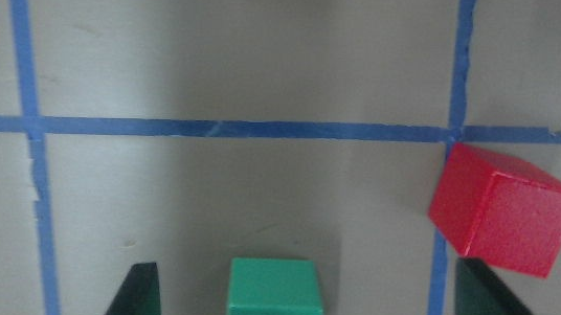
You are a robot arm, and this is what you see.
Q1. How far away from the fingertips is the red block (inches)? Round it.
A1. 5 inches

